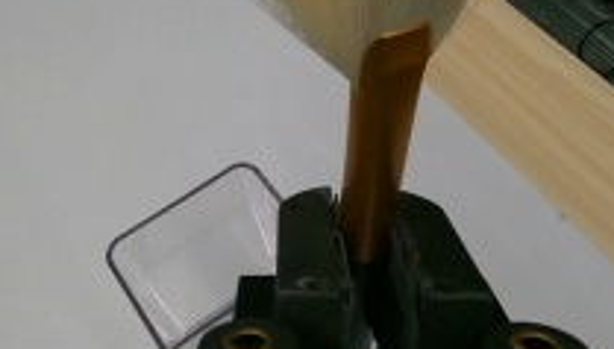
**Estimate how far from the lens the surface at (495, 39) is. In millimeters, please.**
416 mm

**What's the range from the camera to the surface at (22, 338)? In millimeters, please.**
309 mm

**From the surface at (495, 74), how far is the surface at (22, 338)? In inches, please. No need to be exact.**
12 in

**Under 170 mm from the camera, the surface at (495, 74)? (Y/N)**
N

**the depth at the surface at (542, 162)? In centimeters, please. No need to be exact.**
37 cm

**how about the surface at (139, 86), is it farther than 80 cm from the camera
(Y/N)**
N

